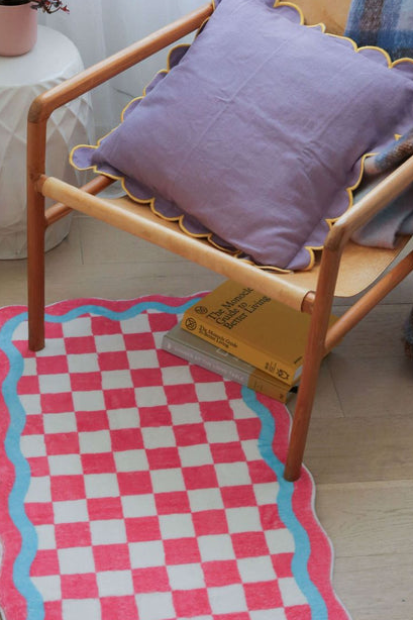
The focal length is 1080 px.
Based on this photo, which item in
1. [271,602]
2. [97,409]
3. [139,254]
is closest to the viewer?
[271,602]

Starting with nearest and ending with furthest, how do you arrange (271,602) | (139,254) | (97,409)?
(271,602), (97,409), (139,254)

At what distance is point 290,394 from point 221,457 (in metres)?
0.21

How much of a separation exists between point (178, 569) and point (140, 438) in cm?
28

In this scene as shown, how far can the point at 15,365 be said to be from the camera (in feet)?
6.48

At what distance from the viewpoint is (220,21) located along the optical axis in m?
1.94

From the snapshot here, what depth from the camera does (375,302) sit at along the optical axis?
1826 mm

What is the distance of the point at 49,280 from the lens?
219cm

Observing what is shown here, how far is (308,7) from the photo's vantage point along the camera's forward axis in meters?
2.00

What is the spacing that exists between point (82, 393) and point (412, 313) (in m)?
0.62

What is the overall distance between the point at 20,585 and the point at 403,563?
592mm

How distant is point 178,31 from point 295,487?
85 centimetres

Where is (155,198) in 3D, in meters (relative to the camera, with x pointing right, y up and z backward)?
(-0.09, 0.19, -1.89)

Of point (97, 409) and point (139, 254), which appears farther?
point (139, 254)

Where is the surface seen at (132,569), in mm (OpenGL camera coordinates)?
(-112, -395, -1634)

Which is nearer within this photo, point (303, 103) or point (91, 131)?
point (303, 103)

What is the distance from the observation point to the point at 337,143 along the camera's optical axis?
71.3 inches

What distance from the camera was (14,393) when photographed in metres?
1.92

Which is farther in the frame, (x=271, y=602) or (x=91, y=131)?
(x=91, y=131)

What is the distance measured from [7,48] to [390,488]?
3.55 feet

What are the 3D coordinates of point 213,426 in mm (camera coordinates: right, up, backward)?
(12, -205, -1883)

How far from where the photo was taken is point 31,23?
2.07m

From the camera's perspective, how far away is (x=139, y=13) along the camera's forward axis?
2.29 meters
